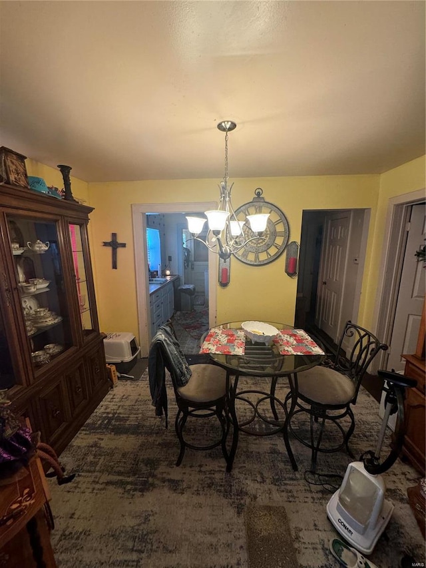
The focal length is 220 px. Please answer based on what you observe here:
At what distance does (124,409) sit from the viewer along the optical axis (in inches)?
84.7

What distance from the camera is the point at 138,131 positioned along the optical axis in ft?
5.07

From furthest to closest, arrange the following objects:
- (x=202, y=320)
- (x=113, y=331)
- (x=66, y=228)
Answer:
(x=202, y=320) > (x=113, y=331) > (x=66, y=228)

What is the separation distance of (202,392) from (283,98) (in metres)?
1.93

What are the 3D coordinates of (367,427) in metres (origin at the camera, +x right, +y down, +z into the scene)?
(1.36, 1.27, 1.91)

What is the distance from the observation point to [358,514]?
1157 mm

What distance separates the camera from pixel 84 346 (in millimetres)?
2025

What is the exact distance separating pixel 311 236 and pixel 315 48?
3.92 meters

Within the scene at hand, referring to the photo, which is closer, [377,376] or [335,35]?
[335,35]

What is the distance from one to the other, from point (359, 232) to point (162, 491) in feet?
11.0

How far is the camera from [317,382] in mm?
1666

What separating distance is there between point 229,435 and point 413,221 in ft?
9.04

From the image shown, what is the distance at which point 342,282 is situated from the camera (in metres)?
3.26

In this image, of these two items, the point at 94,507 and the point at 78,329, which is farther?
the point at 78,329

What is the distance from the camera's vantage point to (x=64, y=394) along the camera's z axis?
1764mm

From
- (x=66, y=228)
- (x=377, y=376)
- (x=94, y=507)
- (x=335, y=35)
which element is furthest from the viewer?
(x=377, y=376)

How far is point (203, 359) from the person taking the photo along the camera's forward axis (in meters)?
3.11

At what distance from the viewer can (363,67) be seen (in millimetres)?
994

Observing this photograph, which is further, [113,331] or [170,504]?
[113,331]

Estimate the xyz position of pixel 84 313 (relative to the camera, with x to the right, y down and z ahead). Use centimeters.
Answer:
(-129, 30, 217)

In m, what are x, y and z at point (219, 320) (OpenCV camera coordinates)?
(0.10, 0.50, 2.98)

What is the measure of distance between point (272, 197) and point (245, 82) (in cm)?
168

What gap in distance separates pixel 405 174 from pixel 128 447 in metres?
3.58
